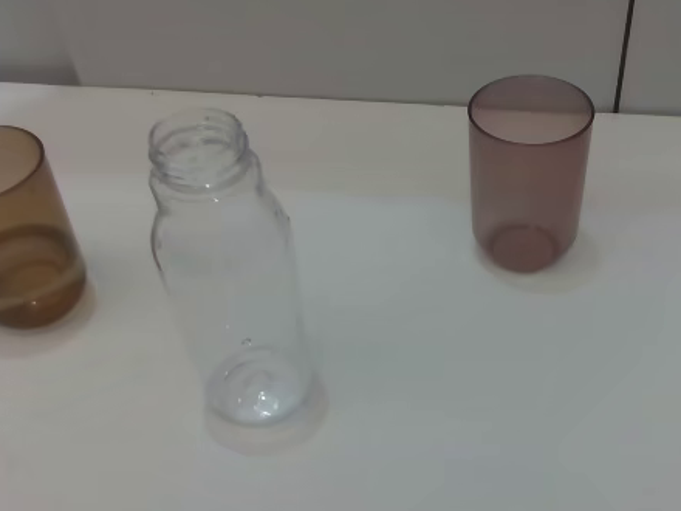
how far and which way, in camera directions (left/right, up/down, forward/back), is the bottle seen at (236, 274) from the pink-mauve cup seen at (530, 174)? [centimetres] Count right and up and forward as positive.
(-13.5, -5.8, -9.3)

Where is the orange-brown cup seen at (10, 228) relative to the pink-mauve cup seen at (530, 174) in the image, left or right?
left

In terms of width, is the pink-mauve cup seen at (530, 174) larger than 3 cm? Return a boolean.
true

